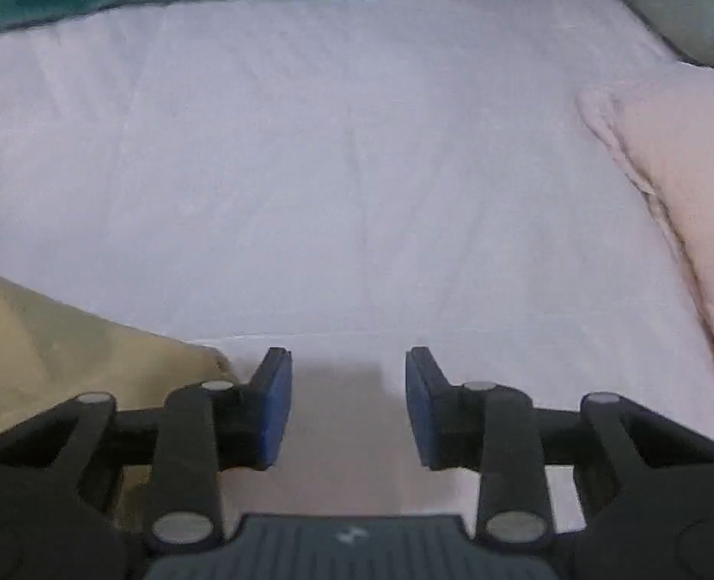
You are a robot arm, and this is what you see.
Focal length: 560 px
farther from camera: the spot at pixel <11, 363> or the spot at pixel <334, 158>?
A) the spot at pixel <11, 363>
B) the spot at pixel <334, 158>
B) the spot at pixel <334, 158>
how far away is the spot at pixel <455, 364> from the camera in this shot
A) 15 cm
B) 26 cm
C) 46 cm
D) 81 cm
B) 26 cm
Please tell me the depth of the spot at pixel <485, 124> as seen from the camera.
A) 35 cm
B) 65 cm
A) 35 cm
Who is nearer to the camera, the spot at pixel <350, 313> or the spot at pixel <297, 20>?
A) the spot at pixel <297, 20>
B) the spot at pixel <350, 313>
B) the spot at pixel <350, 313>
